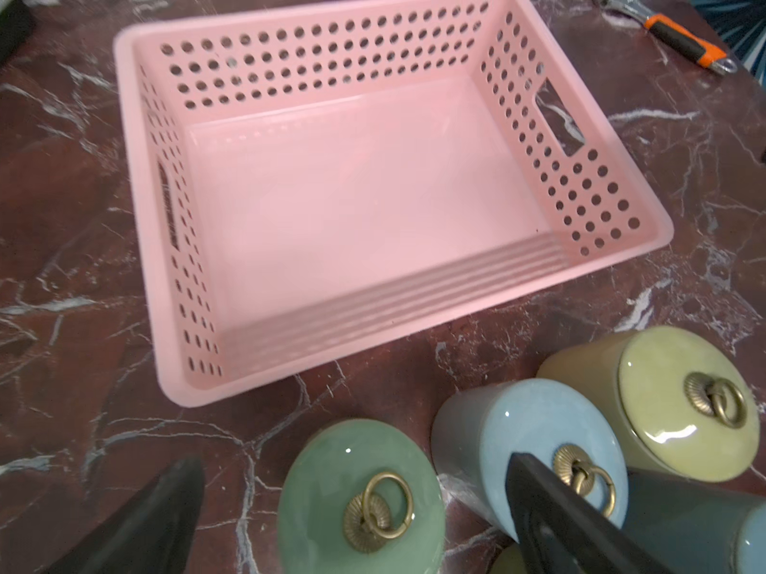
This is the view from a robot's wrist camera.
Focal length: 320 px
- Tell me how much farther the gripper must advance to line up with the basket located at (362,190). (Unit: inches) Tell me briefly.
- Roughly 9.7 in.
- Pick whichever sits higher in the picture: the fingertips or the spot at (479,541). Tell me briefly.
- In the picture, the fingertips appear higher than the spot at (479,541).
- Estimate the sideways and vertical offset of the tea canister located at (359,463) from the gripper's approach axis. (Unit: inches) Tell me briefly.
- The gripper should go 0.1 in right and 2.0 in down.
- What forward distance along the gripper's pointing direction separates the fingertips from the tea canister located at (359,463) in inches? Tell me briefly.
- Around 1.5 in forward.
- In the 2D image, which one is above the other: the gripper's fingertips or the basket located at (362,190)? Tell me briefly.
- The basket located at (362,190) appears above the gripper's fingertips in the 2D image.
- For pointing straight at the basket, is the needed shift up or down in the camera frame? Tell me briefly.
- Should be up.
